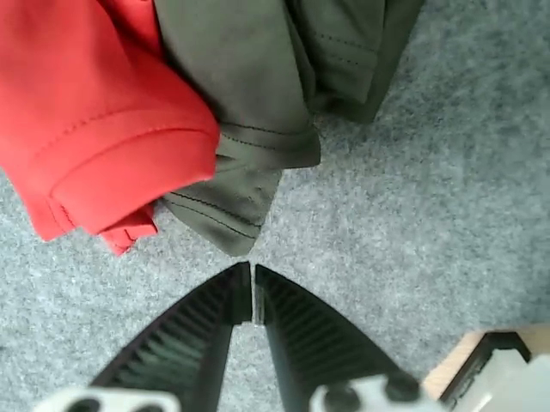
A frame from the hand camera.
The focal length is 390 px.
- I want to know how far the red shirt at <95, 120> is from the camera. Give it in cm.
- The camera is 10.4 centimeters from the red shirt at <95, 120>.
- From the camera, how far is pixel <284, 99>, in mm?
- Estimated at 120 millimeters.
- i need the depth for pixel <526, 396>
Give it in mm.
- Depth: 146 millimeters.
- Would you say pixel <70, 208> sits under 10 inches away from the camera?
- Yes.
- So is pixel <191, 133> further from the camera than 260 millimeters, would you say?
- No.
